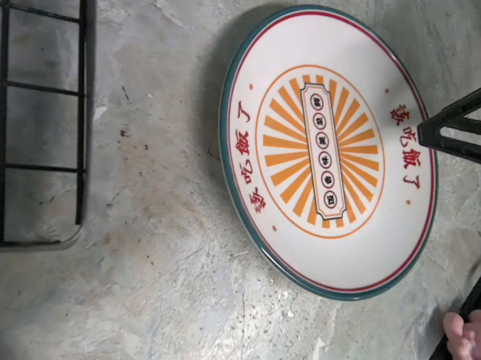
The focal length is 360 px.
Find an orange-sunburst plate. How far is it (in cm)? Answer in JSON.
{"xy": [325, 159], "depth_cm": 27.0}
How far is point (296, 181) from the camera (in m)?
0.25
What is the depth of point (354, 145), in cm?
28.7
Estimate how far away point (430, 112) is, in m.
0.35
